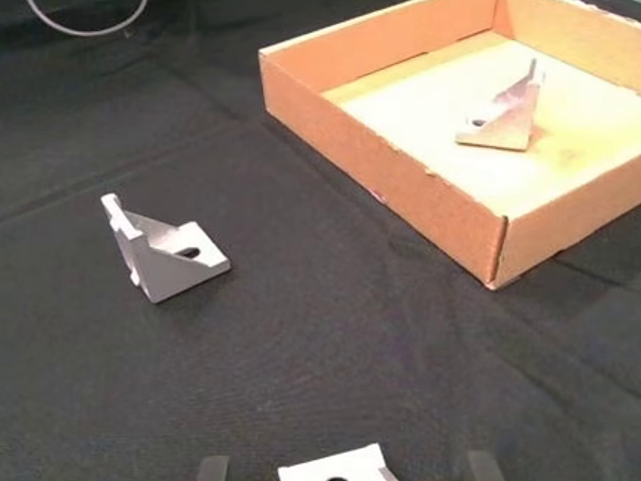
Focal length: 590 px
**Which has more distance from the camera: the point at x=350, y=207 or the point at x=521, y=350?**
The point at x=350, y=207.

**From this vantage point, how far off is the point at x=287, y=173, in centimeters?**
33.0 centimeters.

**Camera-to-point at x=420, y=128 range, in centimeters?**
35.5 centimeters.

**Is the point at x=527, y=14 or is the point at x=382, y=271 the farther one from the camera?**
The point at x=527, y=14.

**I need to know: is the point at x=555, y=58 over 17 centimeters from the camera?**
Yes.

